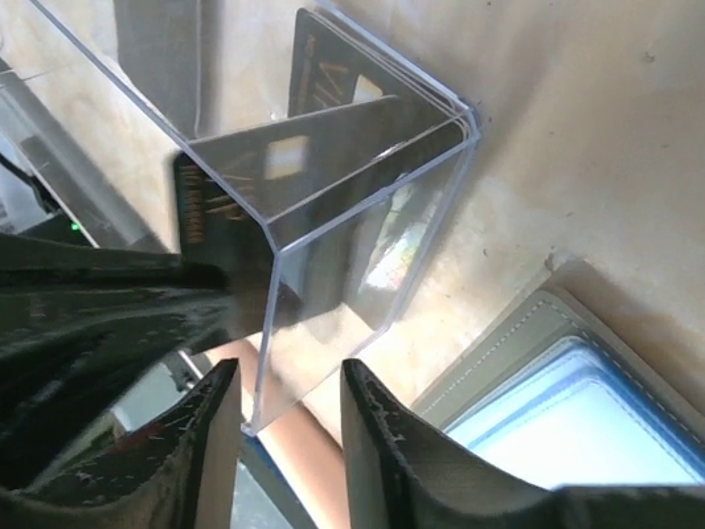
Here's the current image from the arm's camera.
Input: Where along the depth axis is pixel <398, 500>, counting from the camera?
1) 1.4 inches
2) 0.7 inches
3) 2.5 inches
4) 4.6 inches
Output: 3
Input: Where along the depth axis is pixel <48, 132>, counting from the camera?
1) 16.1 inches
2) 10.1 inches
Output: 1
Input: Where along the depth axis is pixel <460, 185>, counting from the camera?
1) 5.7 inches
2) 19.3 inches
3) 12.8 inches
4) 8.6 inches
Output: 1
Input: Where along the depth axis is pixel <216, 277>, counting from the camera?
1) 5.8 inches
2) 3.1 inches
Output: 1
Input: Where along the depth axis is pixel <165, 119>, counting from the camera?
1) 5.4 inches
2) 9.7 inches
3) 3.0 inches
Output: 2
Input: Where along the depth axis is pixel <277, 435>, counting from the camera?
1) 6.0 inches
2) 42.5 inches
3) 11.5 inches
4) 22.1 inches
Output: 3
